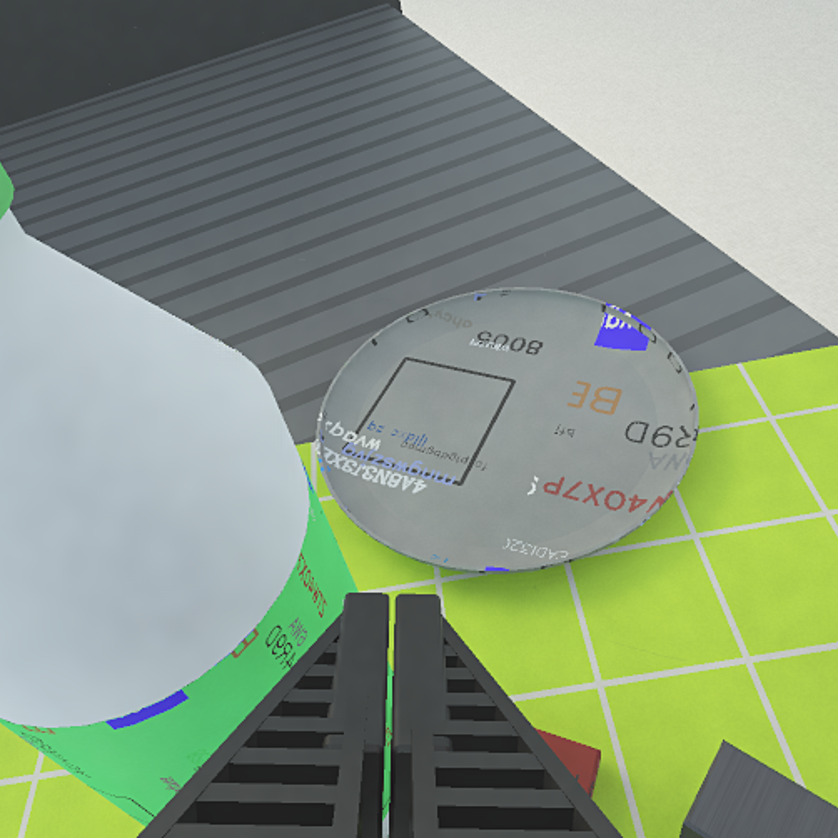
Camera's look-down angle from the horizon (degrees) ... 46
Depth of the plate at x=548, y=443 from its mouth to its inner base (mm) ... 8
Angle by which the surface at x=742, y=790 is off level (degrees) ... 0
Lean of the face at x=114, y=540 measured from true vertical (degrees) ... 29
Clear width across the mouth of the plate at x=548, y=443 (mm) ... 143
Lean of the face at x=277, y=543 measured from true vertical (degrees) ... 0
